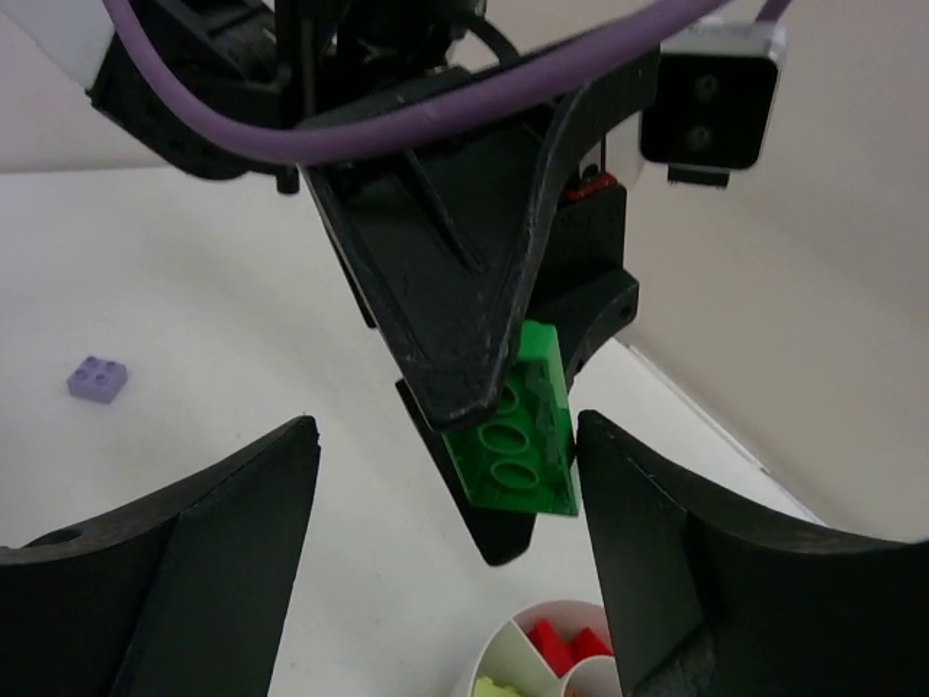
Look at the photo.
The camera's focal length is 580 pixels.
Okay, so there's the green lego at pixel (514, 458). Is the square lilac brick at pixel (97, 381) closer to the camera than that, or farther? Format: JSON

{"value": "farther"}

Does the square lilac brick at pixel (97, 381) need moving right or left to be centred horizontally in the frame? Format: JSON

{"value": "right"}

Left or right: which way does the green lego at pixel (514, 458) travel to reach the square lilac brick at pixel (97, 381) in this shot? Format: JSON

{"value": "left"}

